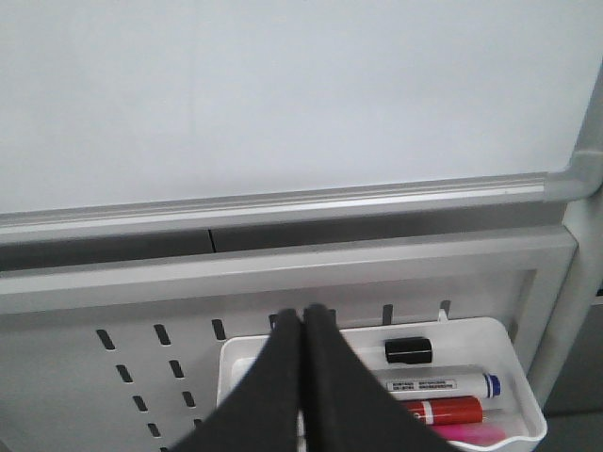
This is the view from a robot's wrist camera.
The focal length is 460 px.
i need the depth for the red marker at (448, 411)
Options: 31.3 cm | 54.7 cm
31.3 cm
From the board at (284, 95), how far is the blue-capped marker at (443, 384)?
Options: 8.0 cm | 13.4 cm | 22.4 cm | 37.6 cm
22.4 cm
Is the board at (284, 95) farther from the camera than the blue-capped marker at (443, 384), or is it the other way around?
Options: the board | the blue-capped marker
the blue-capped marker
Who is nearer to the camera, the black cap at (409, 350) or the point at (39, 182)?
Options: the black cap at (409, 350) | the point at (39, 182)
the point at (39, 182)
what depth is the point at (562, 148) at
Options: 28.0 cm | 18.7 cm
28.0 cm
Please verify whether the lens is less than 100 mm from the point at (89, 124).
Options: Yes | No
No
